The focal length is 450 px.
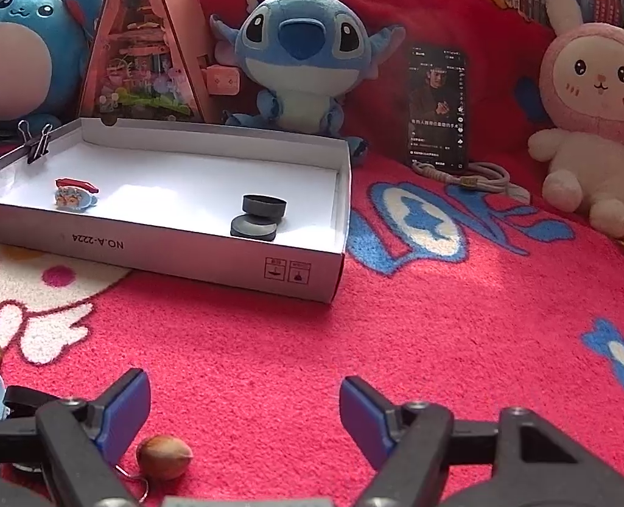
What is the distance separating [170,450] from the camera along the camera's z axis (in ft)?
0.51

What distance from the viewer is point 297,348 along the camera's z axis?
0.24 m

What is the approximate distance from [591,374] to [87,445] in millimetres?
281

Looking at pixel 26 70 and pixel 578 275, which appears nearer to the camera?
pixel 578 275

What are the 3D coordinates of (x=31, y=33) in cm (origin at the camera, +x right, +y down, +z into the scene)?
(-32.1, -26.8, 41.6)

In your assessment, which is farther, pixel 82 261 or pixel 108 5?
pixel 108 5

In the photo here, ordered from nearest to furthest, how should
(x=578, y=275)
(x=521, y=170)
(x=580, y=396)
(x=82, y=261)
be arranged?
(x=580, y=396), (x=82, y=261), (x=578, y=275), (x=521, y=170)

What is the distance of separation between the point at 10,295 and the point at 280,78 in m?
0.35

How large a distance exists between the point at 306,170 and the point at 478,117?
25.1 centimetres

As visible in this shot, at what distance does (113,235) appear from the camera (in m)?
0.26

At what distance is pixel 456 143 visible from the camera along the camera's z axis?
1.713 feet

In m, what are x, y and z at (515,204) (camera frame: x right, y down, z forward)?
(0.216, -0.052, 0.445)

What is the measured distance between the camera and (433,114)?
0.53 meters

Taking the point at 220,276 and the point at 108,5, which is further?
the point at 108,5

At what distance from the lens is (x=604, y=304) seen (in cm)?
31.2

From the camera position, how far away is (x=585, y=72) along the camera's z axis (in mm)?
427

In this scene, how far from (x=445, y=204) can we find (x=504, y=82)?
0.24 m

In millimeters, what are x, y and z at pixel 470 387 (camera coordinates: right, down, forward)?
(86, 69, 223)

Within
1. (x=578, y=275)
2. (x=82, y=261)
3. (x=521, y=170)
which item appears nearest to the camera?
(x=82, y=261)

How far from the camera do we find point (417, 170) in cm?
51.0

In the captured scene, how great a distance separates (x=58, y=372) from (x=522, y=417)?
0.20 metres

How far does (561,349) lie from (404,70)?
0.40 m

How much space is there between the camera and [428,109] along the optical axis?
526 mm
